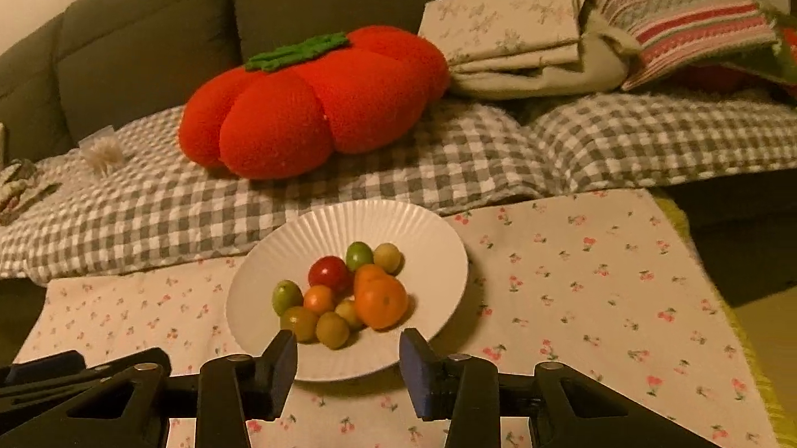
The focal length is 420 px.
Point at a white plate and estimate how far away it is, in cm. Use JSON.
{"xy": [434, 272], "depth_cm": 35.1}
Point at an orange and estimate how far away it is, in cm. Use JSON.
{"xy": [381, 300], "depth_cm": 31.4}
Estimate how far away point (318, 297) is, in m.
0.350
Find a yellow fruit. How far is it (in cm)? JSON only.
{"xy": [331, 330], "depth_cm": 31.9}
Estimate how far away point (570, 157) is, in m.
0.438
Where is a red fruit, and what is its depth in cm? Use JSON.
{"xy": [331, 272], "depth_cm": 37.6}
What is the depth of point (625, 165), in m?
0.394
